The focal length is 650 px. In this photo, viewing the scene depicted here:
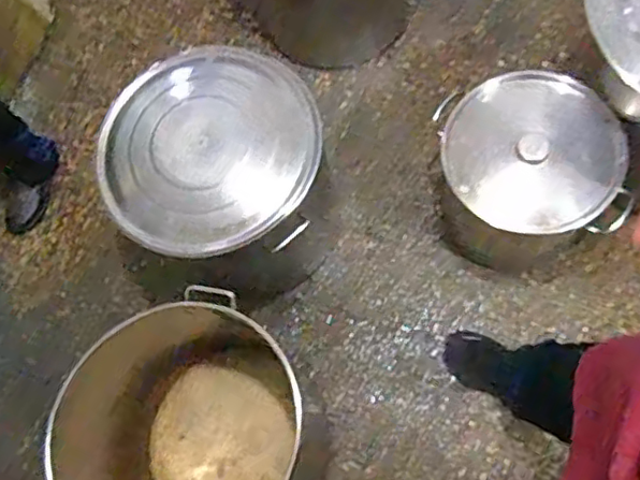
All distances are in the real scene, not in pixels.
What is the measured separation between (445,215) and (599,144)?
16.94 inches

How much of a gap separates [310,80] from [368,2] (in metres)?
0.28

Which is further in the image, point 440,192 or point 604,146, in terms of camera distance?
point 440,192

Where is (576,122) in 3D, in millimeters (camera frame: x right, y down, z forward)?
(520, -238, 1304)

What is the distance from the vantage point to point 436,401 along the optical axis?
4.910ft

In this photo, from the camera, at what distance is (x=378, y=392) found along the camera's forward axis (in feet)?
4.97

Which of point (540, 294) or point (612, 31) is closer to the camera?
point (612, 31)

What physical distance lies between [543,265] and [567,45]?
637 mm

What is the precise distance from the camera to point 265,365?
5.174 feet

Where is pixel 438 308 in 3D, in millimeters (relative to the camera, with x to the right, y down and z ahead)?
(285, 165, 1551)

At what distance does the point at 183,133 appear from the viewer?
132.3 cm

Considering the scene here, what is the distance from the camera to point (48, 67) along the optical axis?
1.88 meters

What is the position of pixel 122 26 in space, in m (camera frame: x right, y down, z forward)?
(-0.608, -0.660, 1.999)

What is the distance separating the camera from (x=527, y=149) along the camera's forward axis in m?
1.30

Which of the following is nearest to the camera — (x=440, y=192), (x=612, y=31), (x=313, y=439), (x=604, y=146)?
(x=612, y=31)

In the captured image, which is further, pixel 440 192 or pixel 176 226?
pixel 440 192

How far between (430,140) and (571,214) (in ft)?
1.58

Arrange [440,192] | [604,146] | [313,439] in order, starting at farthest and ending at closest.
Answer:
[440,192]
[313,439]
[604,146]

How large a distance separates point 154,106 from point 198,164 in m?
0.14

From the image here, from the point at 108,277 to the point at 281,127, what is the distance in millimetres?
713

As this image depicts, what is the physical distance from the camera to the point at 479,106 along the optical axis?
1.30 meters

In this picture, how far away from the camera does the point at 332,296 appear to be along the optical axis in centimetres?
160.6

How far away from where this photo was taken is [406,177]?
1.66 metres
